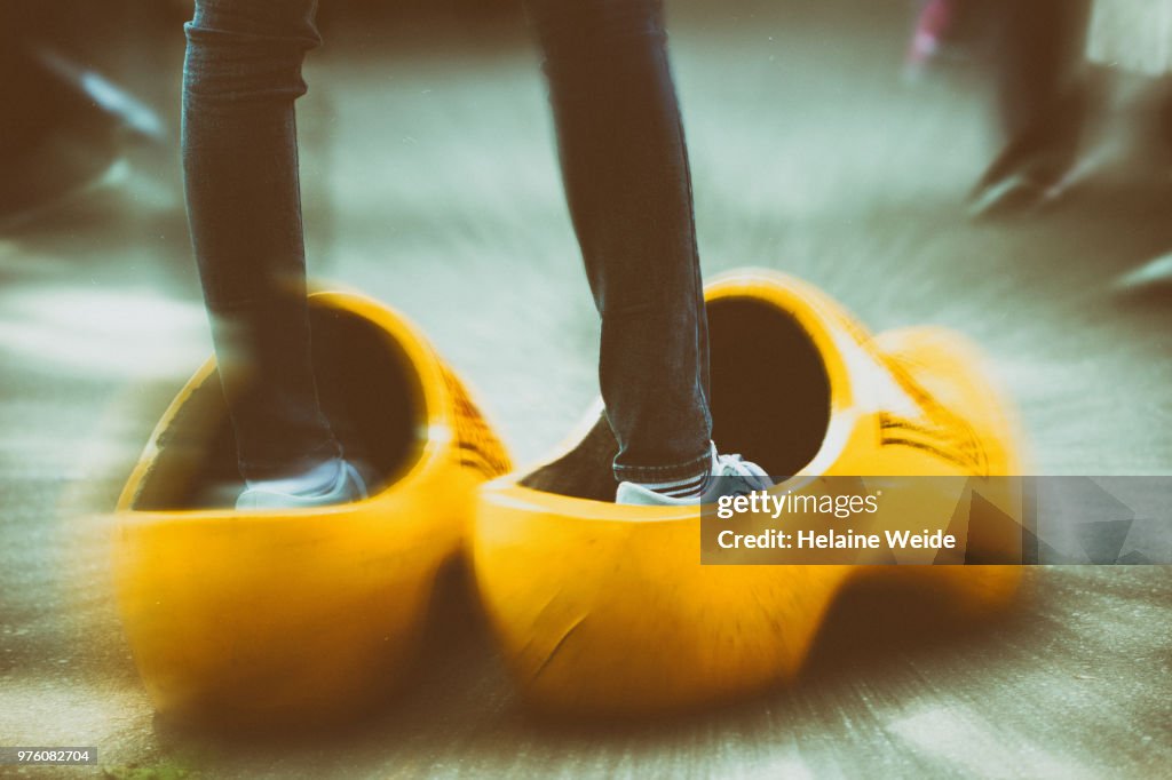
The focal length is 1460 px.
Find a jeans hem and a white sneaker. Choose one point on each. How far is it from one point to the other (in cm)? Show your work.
Jeans hem: pixel (664, 471), depth ≈ 186.2 cm
White sneaker: pixel (717, 487), depth ≈ 189.0 cm
Gap across the image ≈ 7.3 cm
Depth gap = 189.0 − 186.2 = 2.8 cm
Total distance = √(gap across the image² + depth gap²) = √(7.3² + 2.8²) = 7.8 cm
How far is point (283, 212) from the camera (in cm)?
187.8
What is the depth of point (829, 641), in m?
1.959
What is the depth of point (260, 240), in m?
1.864
